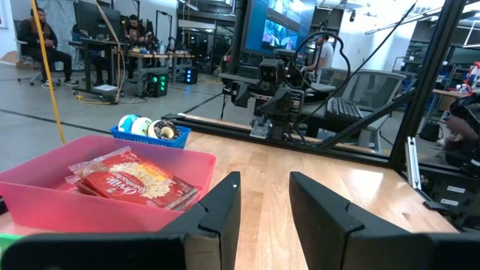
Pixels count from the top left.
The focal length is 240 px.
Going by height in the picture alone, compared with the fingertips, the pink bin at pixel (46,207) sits lower.
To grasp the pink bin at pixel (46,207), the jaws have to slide left.
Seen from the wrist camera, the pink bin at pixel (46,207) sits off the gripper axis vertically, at 123 mm down.
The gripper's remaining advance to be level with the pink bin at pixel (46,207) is 148 mm.
